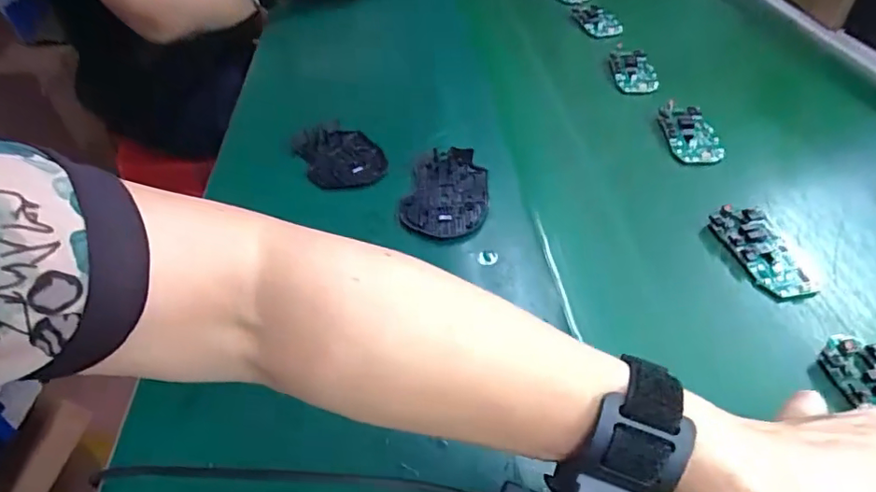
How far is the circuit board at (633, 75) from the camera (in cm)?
59.5
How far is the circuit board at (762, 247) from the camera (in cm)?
39.5
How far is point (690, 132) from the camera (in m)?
0.496
